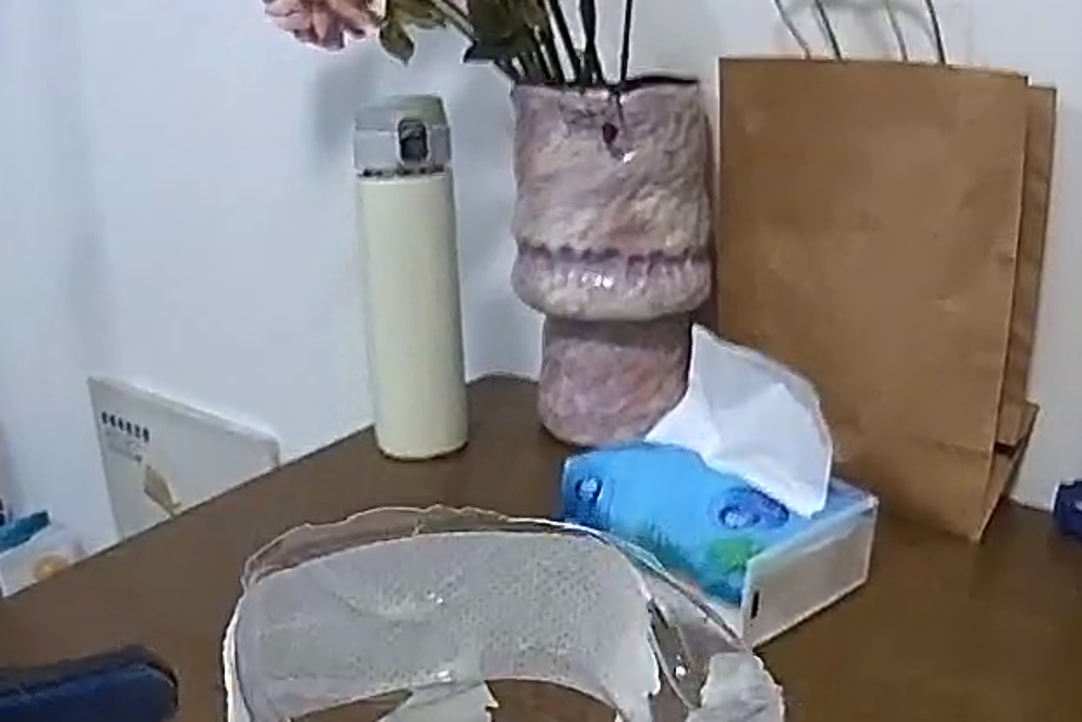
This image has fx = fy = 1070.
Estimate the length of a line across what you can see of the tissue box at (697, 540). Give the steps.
True size ≈ 16.0 cm
Edges: (561, 512), (865, 576)
Apparent size = √((865 − 561)² + (576 − 512)²) = 311 px
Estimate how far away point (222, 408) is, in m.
1.208
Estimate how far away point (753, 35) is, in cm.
63.0
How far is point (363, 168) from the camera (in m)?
0.642
